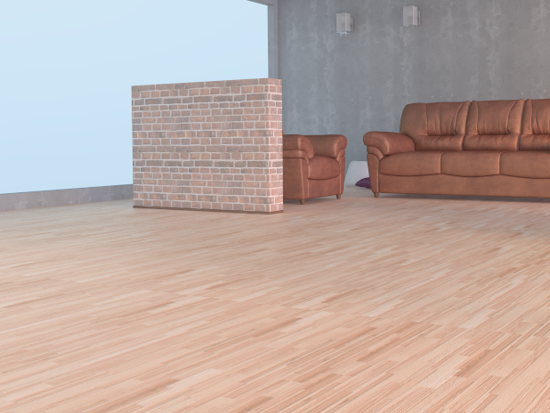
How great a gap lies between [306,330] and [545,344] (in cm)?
69

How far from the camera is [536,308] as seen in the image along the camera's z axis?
2657 millimetres

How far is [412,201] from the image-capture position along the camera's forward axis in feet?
23.7

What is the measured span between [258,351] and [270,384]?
30 cm

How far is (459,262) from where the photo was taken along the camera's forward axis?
144 inches

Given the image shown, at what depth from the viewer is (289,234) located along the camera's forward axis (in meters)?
4.82

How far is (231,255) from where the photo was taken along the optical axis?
399cm

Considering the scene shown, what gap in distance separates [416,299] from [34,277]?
1644 mm

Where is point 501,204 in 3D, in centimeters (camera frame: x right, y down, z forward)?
(197, -2, 683)

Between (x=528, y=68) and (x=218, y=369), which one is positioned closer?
(x=218, y=369)

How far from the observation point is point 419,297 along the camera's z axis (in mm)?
2864

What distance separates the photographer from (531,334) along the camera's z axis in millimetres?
2311

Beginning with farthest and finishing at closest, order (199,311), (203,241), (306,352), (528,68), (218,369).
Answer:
(528,68), (203,241), (199,311), (306,352), (218,369)

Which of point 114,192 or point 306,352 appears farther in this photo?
point 114,192

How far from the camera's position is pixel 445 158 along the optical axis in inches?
288

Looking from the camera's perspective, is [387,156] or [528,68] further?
[528,68]

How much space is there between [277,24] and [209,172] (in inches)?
172

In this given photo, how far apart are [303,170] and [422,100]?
286cm

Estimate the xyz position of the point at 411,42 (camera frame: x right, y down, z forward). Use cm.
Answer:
(162, -195, 925)

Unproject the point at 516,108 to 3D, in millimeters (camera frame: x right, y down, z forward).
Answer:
(2385, -970, 7689)

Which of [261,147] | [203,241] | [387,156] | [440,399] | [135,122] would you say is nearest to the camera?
[440,399]

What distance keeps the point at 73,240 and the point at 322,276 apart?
1.91m

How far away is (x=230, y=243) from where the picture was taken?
444cm
